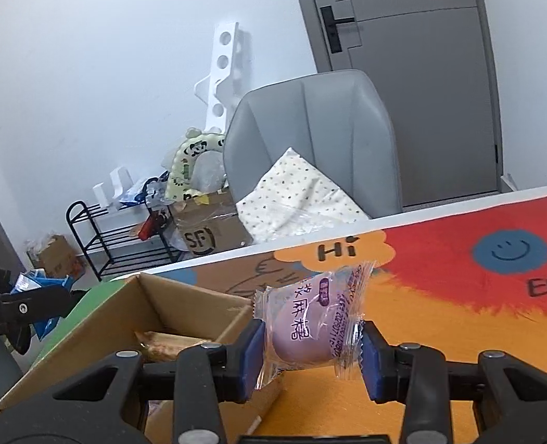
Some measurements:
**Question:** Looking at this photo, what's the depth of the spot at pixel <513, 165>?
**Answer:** About 168.4 centimeters.

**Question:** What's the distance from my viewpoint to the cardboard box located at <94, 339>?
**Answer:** About 33.6 centimeters.

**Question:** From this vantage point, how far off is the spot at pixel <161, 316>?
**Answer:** About 39.4 centimeters.

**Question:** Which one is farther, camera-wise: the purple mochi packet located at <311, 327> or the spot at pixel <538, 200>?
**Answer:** The spot at pixel <538, 200>.

